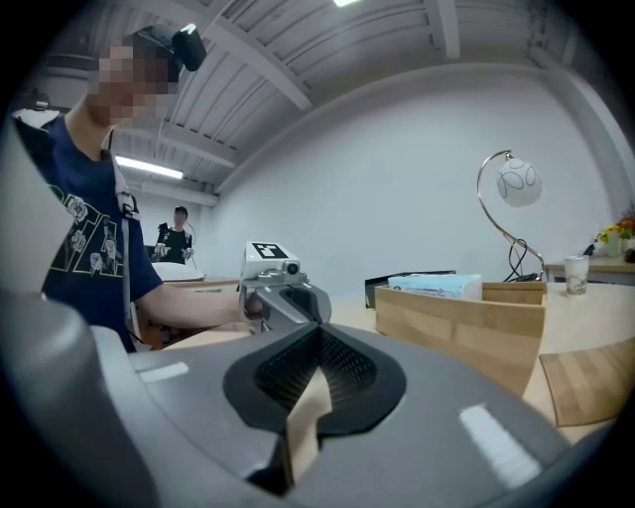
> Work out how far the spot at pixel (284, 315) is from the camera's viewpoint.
5.5 in or so.
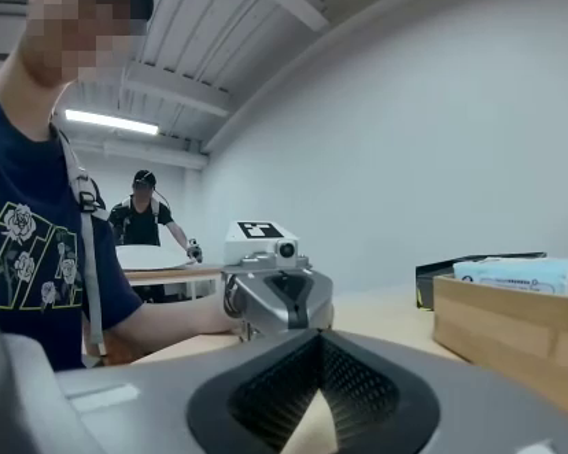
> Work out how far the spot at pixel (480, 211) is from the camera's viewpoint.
28.0 in or so.
